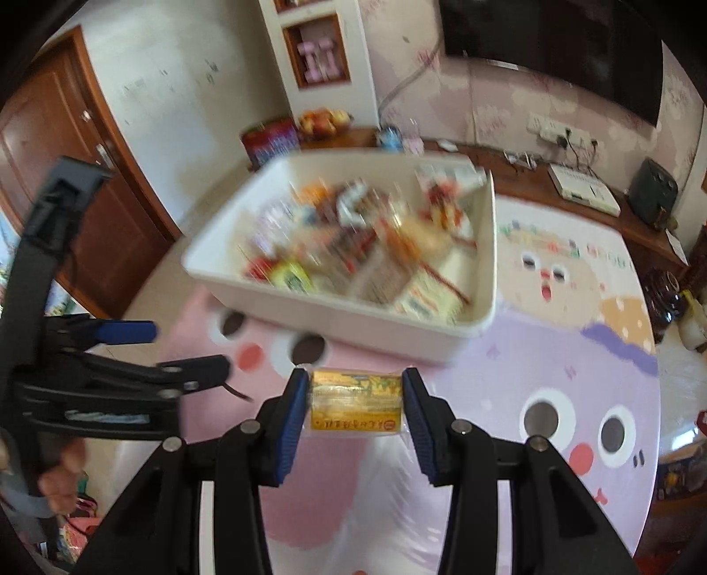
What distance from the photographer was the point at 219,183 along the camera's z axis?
77.07 inches

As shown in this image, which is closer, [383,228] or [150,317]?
[383,228]

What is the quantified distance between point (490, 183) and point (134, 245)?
220.2 cm

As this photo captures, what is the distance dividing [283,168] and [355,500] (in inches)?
17.30

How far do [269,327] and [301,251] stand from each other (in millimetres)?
97

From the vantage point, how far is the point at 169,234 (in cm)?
166.1

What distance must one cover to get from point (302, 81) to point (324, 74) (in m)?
0.12

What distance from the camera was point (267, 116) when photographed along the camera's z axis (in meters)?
2.15

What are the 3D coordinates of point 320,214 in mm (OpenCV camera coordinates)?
(-44, -118, 339)

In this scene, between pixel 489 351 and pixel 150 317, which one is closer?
pixel 489 351

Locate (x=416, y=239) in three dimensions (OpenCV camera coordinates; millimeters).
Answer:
(64, -68, 272)

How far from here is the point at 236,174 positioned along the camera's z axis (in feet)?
6.80

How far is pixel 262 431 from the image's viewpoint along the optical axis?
0.07 metres

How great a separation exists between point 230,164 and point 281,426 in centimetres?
255.5

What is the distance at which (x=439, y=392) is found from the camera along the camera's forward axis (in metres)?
0.23

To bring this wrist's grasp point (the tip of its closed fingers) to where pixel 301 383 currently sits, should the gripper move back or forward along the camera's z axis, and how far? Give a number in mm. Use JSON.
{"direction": "back", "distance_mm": 24}

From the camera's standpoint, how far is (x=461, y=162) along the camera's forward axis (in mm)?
290

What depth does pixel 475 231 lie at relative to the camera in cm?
29.6

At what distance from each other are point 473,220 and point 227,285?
0.29 metres

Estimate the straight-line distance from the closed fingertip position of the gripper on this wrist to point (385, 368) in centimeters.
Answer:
12.5

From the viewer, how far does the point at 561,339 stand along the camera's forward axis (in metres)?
0.23

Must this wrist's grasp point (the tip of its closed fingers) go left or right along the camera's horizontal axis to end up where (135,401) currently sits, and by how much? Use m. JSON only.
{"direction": "left", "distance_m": 0.088}

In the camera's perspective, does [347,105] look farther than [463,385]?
Yes

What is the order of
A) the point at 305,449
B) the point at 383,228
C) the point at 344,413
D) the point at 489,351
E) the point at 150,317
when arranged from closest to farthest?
the point at 344,413 → the point at 305,449 → the point at 489,351 → the point at 383,228 → the point at 150,317

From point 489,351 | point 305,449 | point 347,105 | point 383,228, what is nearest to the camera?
point 305,449

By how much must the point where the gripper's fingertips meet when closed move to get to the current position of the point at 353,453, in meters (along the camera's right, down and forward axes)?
(-0.002, 0.091, 0.080)

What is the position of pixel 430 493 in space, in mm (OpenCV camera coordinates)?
(63, 156, 177)
